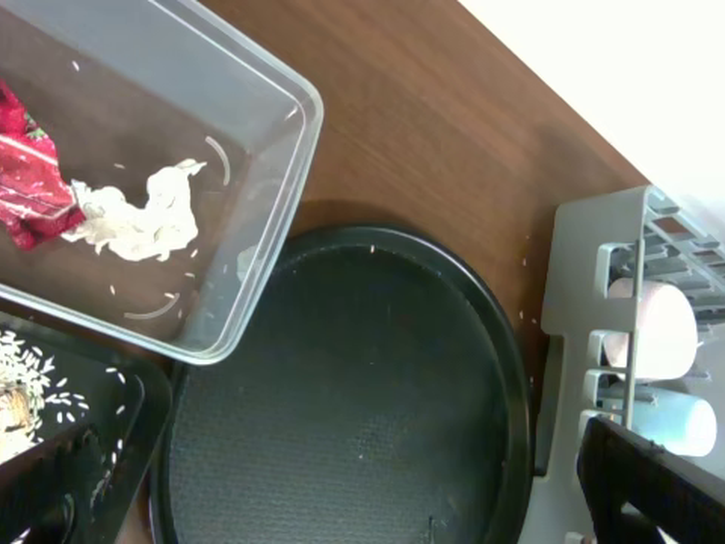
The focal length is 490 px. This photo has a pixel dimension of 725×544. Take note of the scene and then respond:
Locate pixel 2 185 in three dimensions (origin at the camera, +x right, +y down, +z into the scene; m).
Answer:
(-0.210, -0.051, 0.277)

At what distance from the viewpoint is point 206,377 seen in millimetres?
342

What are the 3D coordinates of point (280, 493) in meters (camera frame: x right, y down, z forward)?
(-0.061, 0.164, 0.361)

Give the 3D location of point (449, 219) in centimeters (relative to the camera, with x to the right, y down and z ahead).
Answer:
(8.7, -5.2, 49.6)

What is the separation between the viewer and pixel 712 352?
587 mm

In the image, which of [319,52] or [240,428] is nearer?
[240,428]

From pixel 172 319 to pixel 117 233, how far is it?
0.069 m

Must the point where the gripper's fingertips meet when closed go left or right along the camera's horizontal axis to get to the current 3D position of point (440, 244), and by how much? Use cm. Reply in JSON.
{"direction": "right", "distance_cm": 7.6}

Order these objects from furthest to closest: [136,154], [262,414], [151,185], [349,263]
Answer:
[349,263]
[262,414]
[136,154]
[151,185]

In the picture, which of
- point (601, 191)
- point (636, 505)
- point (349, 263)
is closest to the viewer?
point (636, 505)

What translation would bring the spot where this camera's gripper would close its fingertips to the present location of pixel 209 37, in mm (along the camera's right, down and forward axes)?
(-87, -173, 191)

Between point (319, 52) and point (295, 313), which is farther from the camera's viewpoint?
point (319, 52)

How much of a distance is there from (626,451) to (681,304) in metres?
0.536

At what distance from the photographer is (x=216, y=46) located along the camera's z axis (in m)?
0.290

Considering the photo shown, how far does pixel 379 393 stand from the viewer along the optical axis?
0.420 metres

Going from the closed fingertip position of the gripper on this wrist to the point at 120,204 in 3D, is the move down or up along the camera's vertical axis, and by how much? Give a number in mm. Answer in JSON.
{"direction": "up", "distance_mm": 77}

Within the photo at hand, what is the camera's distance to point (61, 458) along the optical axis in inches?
3.16

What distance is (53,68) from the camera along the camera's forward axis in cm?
31.5

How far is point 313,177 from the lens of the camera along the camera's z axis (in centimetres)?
41.5

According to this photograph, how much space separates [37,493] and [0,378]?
259 mm

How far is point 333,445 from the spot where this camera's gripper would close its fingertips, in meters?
0.313

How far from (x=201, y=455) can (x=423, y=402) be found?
200mm

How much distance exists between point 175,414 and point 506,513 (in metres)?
0.332

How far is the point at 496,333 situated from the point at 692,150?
407mm

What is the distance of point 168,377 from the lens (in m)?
0.326

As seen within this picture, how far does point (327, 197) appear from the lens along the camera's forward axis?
1.379 ft

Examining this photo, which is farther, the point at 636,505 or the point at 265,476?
the point at 265,476
